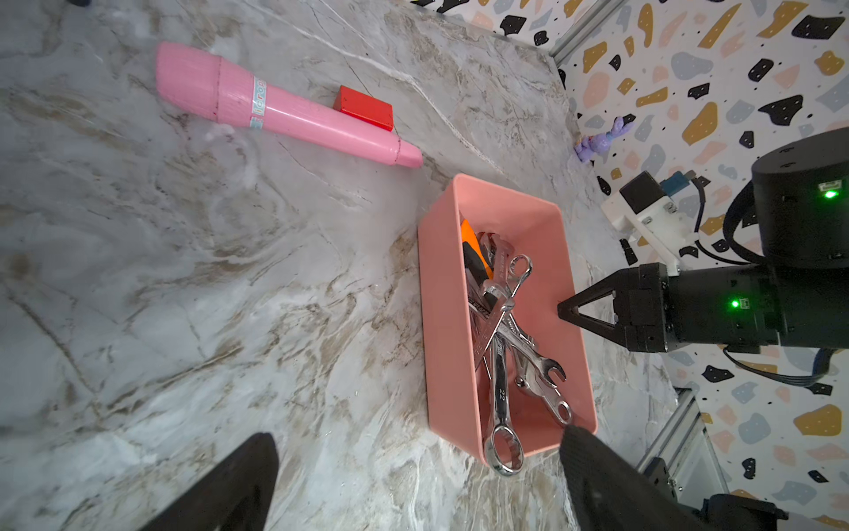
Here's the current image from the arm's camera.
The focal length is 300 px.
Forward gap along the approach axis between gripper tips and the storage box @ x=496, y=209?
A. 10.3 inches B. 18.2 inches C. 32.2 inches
A
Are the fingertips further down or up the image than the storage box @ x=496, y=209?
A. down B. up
A
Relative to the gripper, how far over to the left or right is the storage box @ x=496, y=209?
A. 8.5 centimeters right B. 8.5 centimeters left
A
